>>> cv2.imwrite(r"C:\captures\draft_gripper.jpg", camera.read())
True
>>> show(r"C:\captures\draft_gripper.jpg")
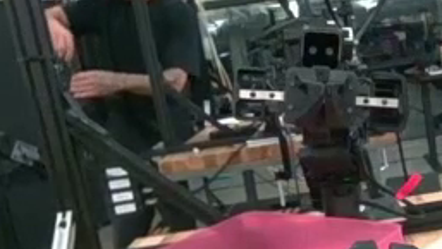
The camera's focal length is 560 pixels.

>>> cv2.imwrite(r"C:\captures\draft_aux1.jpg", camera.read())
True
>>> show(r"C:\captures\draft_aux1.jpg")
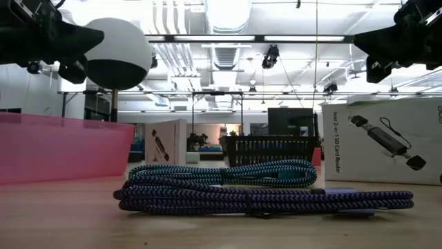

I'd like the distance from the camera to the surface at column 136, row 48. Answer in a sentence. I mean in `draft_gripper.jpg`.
The camera is 7.4 ft from the surface at column 136, row 48.
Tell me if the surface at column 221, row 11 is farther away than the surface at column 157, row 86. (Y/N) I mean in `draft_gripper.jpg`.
Y
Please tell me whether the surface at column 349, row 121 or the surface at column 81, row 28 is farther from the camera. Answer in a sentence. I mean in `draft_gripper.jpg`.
The surface at column 81, row 28 is the farther one.
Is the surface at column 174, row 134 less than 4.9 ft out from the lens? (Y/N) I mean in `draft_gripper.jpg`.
N
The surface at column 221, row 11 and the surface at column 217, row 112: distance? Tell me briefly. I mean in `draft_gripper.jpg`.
Just about 8.9 ft.
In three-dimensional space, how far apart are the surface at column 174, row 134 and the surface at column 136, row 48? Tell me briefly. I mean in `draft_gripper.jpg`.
1.2 ft
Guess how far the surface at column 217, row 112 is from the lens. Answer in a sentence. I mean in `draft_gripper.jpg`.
The camera is 7.6 ft from the surface at column 217, row 112.
